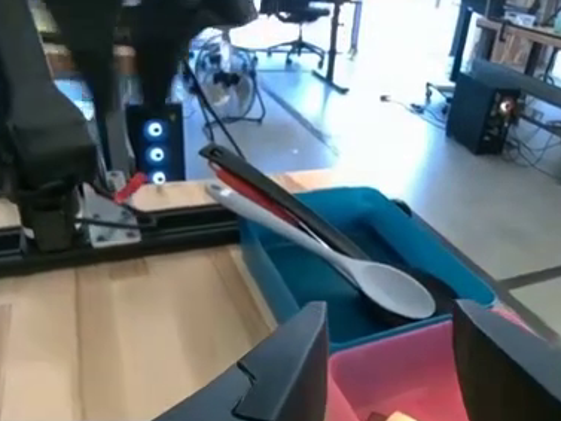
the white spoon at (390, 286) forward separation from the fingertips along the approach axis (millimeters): 348
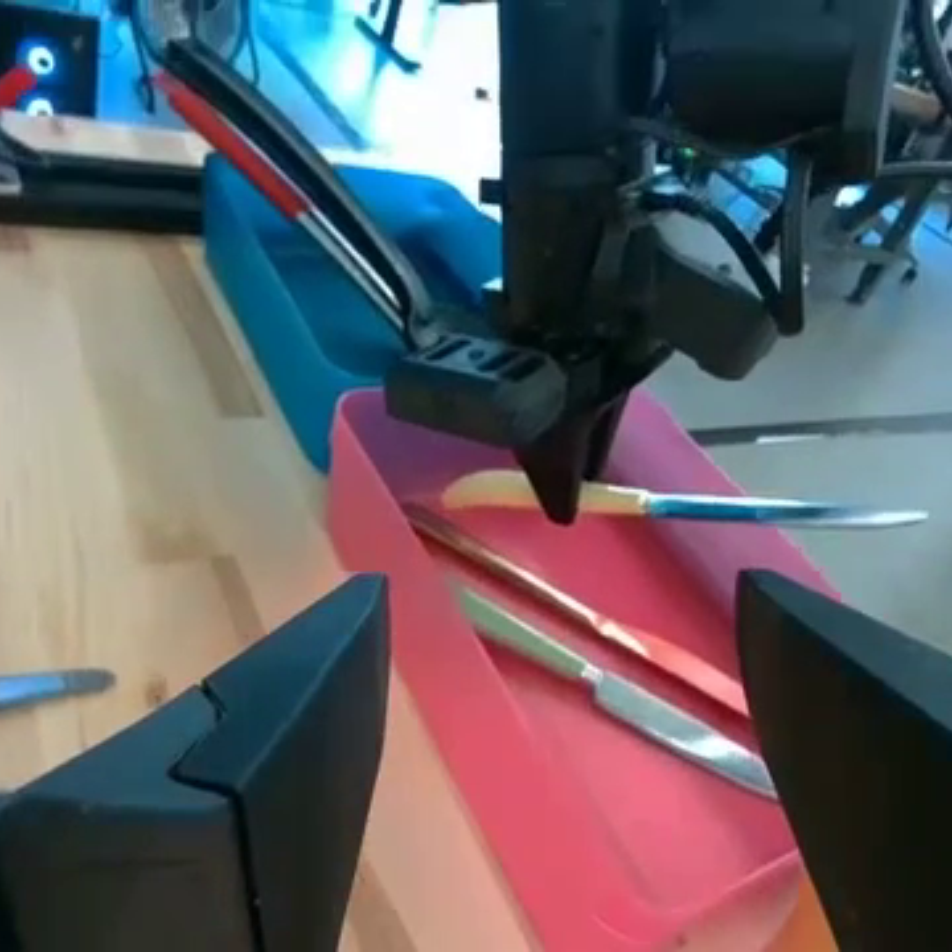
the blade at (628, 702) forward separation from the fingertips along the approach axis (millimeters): 222
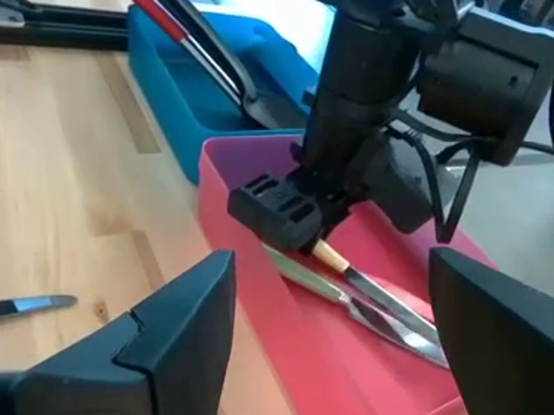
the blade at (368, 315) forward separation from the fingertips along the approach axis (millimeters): 222
